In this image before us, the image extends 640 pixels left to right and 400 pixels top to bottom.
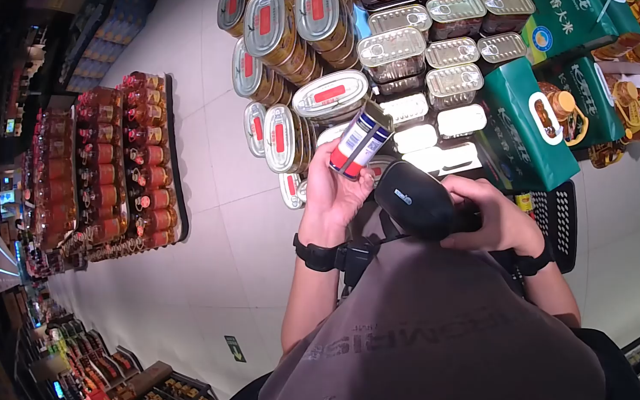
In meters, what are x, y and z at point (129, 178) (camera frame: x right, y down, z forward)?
(-1.488, -0.175, 1.647)

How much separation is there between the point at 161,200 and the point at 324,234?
1886 millimetres

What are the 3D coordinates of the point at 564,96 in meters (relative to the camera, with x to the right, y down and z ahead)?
(0.417, -0.191, 0.284)

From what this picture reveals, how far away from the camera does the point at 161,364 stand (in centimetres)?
229.9

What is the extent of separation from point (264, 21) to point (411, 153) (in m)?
0.419

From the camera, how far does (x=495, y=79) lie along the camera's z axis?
1.157 ft

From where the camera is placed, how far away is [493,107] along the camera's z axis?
403 mm

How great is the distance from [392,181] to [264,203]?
1.520 meters

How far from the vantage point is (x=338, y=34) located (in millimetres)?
340

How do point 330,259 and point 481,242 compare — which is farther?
point 330,259

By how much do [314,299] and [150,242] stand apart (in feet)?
6.163

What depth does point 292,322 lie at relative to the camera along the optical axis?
1.184 feet

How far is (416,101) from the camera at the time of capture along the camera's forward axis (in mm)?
473

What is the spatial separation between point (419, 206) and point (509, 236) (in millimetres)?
120

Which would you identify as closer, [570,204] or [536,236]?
[536,236]

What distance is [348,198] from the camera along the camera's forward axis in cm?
36.9

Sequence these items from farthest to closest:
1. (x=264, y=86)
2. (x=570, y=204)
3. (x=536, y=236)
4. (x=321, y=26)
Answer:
(x=570, y=204), (x=264, y=86), (x=321, y=26), (x=536, y=236)

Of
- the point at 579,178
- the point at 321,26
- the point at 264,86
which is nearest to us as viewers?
the point at 321,26

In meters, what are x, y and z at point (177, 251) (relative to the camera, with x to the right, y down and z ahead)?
(-1.253, 0.437, 2.040)

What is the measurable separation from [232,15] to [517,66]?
0.547m

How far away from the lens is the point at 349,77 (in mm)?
440

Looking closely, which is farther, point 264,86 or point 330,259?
point 264,86

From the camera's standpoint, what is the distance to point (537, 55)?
347mm
